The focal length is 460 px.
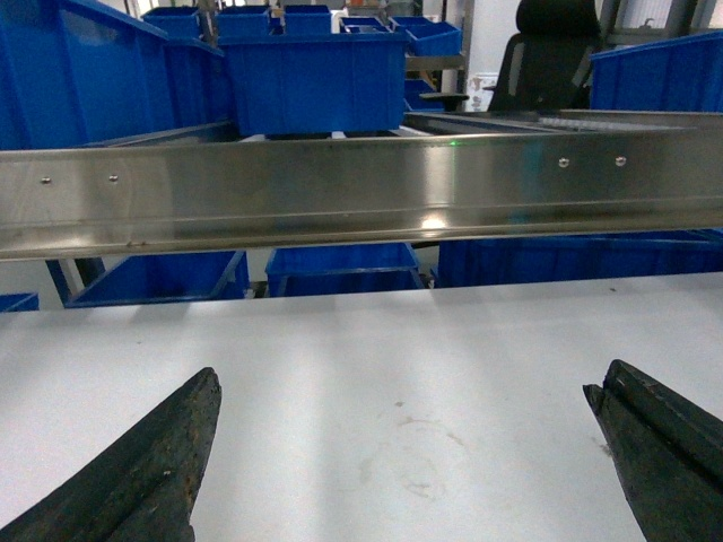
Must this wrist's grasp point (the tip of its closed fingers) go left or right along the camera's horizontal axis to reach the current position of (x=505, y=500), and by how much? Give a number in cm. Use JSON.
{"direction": "right", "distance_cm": 7.9}

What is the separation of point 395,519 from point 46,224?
1.311ft

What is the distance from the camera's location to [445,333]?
46.0 centimetres

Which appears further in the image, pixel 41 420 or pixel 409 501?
pixel 41 420

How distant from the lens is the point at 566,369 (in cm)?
41.4

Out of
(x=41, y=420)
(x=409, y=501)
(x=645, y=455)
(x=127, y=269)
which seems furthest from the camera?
(x=127, y=269)

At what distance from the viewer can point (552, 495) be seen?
0.305 m

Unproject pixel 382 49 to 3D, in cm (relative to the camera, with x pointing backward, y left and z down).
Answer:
(-83.2, -1.7, -42.9)

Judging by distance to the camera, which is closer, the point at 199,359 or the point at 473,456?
the point at 473,456

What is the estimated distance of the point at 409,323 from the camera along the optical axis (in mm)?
477

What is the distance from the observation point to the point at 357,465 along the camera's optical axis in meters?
0.327

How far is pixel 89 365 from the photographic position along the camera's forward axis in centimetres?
43.0

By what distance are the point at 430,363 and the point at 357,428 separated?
101mm

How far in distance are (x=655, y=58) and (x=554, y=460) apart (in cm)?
107.3

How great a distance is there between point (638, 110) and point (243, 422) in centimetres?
116.4

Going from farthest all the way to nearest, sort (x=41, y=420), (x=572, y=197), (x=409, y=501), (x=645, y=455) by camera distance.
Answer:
1. (x=572, y=197)
2. (x=41, y=420)
3. (x=409, y=501)
4. (x=645, y=455)

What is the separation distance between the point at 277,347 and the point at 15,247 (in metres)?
0.265

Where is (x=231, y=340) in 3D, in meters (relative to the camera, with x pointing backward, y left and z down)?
(-0.457, 0.142, 0.057)

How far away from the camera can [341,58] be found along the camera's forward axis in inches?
32.77

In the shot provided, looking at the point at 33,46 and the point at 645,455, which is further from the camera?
the point at 33,46

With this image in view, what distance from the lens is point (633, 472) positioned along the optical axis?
96mm

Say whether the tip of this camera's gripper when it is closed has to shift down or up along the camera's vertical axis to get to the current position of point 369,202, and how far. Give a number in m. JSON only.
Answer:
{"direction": "up", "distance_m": 0.100}

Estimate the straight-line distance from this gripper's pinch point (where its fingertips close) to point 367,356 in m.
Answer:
0.335

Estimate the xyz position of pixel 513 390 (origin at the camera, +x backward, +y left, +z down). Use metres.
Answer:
(-0.393, -0.120, 0.092)

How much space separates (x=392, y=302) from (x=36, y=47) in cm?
45.4

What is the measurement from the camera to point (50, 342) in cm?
46.3

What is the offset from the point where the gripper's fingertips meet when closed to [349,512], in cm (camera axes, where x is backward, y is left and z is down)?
(-19.6, 2.4, 12.6)
